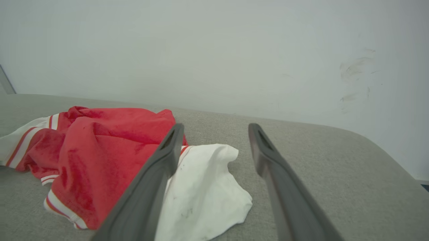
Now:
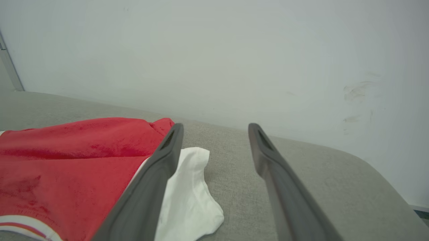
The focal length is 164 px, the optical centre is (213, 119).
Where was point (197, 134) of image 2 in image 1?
[195, 121]
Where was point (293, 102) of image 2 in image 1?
[290, 85]
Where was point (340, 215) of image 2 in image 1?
[344, 187]
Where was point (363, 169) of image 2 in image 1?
[363, 144]
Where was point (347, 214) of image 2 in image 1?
[351, 187]
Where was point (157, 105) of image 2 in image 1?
[152, 98]
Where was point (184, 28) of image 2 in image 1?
[174, 15]
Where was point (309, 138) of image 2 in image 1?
[308, 120]
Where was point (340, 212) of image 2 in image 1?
[344, 184]
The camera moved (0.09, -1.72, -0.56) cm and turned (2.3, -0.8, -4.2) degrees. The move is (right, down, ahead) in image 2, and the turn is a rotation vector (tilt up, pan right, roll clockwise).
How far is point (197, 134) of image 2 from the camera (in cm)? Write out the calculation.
Match in image 1: (195, 121)
Lens distortion: small
Corrected for the turn = (195, 121) rotated by (-2.3, 0.8, 4.2) degrees = (197, 126)
Shift in y = 126 - 134 = -8 px, too small to triangulate
Depth ~ 36.7 cm
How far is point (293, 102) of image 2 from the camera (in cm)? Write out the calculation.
Match in image 1: (290, 85)
Lens distortion: small
Corrected for the turn = (290, 85) rotated by (-2.3, 0.8, 4.2) degrees = (294, 97)
Shift in y = 97 - 102 = -5 px, too small to triangulate
Depth ~ 52.7 cm
